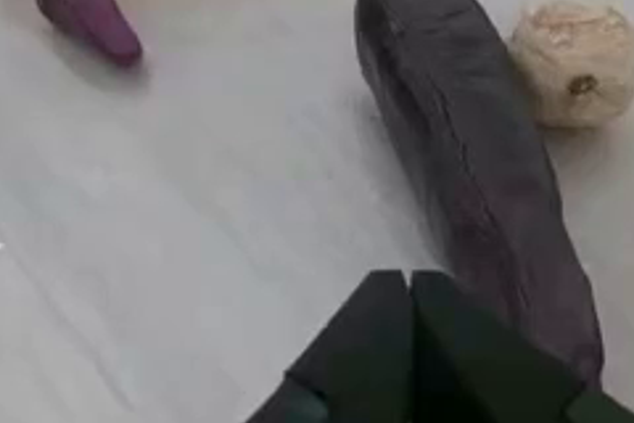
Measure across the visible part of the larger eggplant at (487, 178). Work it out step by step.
Real span ≈ 3.7 cm
Endpoints: (419, 205), (547, 155)
Span in pixels = sqrt((547 - 419)^2 + (205 - 155)^2) = 137 px
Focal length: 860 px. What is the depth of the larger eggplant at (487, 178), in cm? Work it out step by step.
Depth = focal length * real span / span in pixels = 860 * 3.7 / 137 = 23.2 cm
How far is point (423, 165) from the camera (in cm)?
23.5
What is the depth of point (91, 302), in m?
0.23
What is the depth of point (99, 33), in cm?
29.0
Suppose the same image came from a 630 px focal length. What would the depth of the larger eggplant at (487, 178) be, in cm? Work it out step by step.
Depth = focal length * real span / span in pixels = 630 * 3.7 / 137 = 17.0 cm
